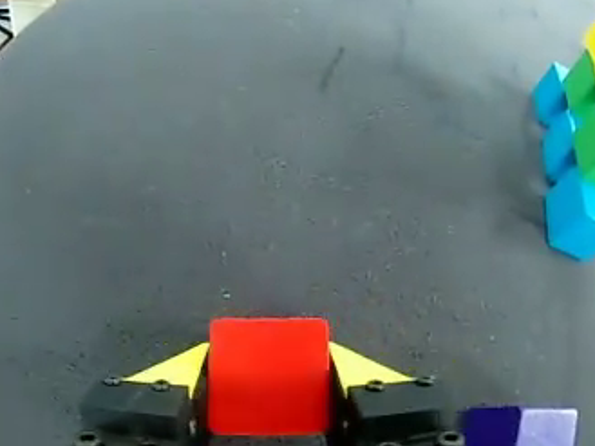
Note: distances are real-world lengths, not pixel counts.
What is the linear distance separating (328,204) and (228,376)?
0.261 ft

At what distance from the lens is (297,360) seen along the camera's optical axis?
3.65 inches

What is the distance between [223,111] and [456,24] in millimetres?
190

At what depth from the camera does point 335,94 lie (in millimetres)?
174

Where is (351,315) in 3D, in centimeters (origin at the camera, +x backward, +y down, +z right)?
(-13.0, 3.2, 1.9)

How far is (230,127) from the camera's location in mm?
156

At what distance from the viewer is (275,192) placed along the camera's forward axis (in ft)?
0.478

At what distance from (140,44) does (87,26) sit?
0.141ft

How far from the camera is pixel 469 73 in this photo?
0.206 m

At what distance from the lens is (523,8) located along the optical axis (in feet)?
0.927

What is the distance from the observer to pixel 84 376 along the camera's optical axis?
103 millimetres

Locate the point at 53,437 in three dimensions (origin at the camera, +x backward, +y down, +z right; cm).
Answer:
(-9.1, 7.3, -7.8)

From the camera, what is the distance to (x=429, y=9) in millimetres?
233

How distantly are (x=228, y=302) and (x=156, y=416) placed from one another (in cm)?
6.2

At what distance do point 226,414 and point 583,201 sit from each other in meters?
0.164

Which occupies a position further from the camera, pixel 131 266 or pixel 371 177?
pixel 371 177

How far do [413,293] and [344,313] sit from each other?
0.093 ft

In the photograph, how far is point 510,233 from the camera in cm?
15.7

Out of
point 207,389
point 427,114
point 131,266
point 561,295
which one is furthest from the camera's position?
point 427,114

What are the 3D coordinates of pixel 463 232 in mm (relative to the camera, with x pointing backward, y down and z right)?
(-153, 4, 71)

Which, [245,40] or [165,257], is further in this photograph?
[245,40]

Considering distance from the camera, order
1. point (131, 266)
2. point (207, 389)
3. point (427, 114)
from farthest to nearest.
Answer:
point (427, 114)
point (131, 266)
point (207, 389)

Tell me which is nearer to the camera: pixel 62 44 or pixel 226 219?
pixel 226 219
